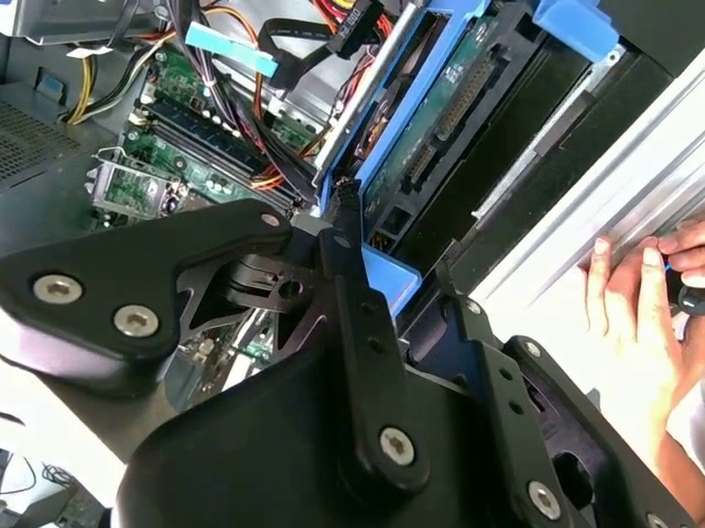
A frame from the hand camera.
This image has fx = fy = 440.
What's the depth of the spot at (391,231) in this frame? 13.8 centimetres
Is the spot at (686,388) less than 90 centimetres away from where the picture was taken? (yes/no) Yes
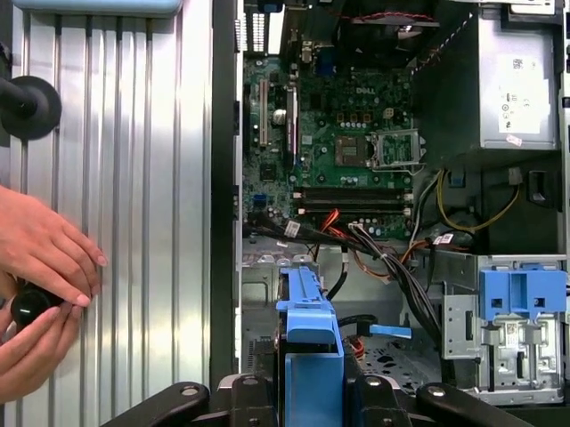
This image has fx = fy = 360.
What's the depth of the spot at (385,327) in this frame? 29.4 centimetres
Is the spot at (337,300) less than 27 centimetres away from where the picture was taken? (yes/no) No
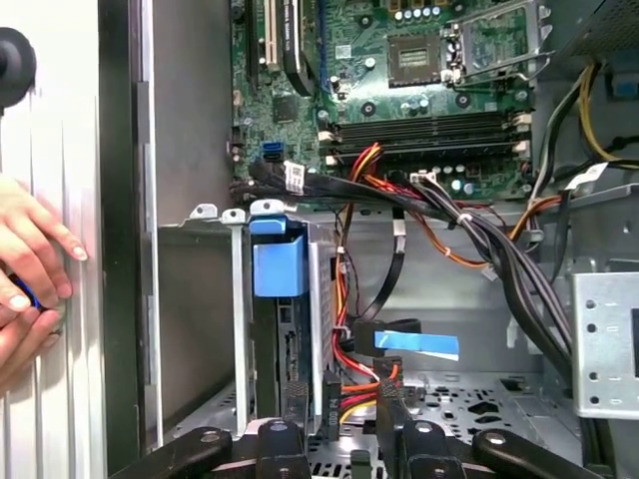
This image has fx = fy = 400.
What's the depth of the spot at (230,451) in this frame? 10.7 centimetres
Is the spot at (56,453) less than 96 centimetres away from where the picture was taken? (yes/no) Yes
